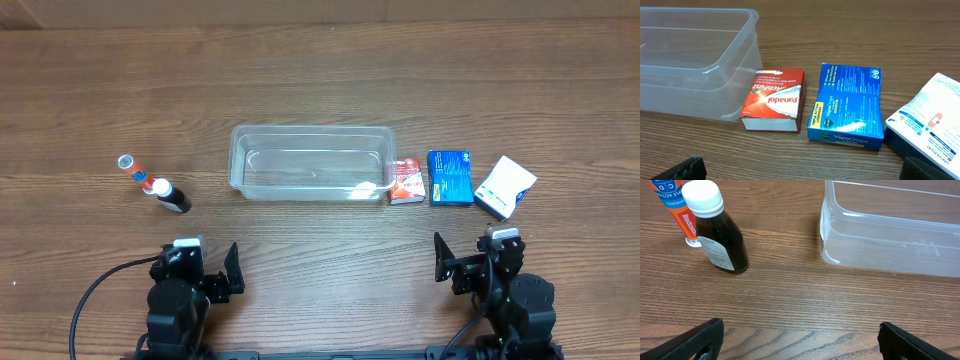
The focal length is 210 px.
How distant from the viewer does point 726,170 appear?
231 millimetres

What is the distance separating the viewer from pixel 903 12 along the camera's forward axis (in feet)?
1.436

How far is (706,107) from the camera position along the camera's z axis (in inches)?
10.18

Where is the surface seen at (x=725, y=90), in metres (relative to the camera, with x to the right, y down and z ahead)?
(-0.084, 0.001, 0.232)

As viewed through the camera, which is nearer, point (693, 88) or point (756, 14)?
point (693, 88)

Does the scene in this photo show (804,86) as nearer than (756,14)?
No

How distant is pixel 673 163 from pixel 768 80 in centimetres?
15.2

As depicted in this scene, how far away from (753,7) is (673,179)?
50.8cm

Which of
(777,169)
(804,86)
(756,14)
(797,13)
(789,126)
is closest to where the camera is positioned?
(777,169)

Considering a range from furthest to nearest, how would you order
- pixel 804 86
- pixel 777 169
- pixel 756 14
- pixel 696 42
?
pixel 696 42
pixel 804 86
pixel 756 14
pixel 777 169

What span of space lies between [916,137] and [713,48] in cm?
30.6

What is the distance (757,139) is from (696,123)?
3.70 inches

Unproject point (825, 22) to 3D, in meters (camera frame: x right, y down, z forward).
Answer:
(0.054, -0.143, 0.436)

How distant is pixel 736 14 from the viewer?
283 mm

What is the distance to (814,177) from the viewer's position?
217mm

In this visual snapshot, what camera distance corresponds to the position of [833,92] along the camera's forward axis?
25.7 cm

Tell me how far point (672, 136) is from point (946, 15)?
528mm

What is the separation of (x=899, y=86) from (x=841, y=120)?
12.3 cm

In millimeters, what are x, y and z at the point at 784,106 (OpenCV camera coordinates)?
(-18, 19, 245)

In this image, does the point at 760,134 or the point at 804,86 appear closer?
the point at 760,134

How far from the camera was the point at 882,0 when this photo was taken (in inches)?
18.94

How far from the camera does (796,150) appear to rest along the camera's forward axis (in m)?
0.240

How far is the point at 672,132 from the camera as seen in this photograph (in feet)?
0.902
